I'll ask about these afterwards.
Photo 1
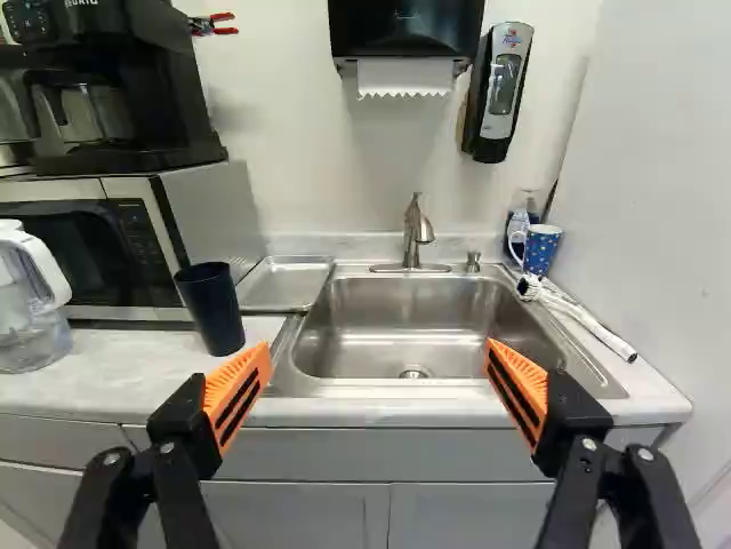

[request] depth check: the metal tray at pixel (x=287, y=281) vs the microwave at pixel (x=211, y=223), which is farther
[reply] The metal tray.
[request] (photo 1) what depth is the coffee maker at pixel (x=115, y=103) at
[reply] Approx. 49 centimetres.
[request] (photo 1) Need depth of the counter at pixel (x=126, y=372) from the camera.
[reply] Approx. 46 centimetres.
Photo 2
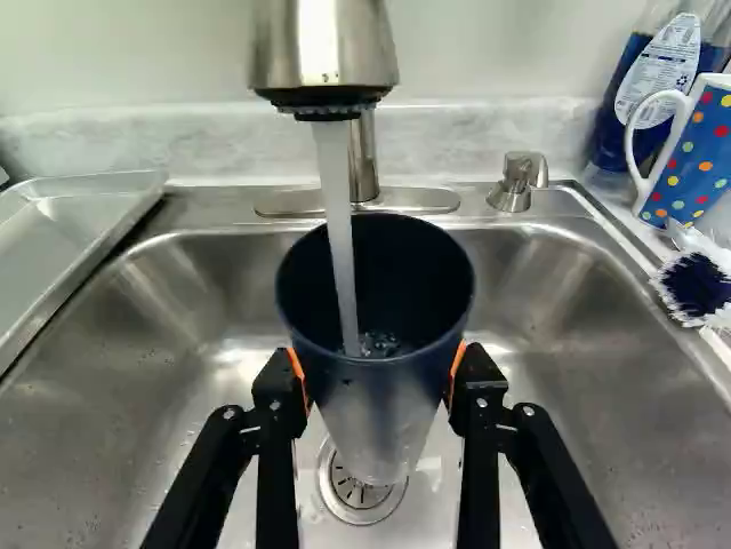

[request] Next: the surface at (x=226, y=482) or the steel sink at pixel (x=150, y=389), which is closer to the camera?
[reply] The surface at (x=226, y=482).
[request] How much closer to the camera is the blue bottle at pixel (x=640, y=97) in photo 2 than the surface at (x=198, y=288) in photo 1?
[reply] 16 centimetres.
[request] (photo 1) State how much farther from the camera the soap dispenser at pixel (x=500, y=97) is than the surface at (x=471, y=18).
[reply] Approx. 15 centimetres.
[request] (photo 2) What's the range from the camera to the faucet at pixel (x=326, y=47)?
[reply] Approx. 7 centimetres.
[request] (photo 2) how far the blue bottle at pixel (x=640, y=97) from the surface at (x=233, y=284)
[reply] Approx. 50 centimetres.
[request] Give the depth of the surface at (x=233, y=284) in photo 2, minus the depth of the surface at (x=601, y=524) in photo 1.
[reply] -19 centimetres.
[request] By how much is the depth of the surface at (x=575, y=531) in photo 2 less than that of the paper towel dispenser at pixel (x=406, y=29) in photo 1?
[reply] 40 centimetres.
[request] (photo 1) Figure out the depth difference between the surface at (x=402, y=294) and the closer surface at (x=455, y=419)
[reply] Approx. 39 centimetres.
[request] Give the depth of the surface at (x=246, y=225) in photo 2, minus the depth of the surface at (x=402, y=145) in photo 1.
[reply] -45 centimetres.
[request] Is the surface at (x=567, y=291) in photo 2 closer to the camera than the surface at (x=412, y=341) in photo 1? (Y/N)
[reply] Y.
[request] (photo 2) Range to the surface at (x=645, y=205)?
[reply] Approx. 29 centimetres.
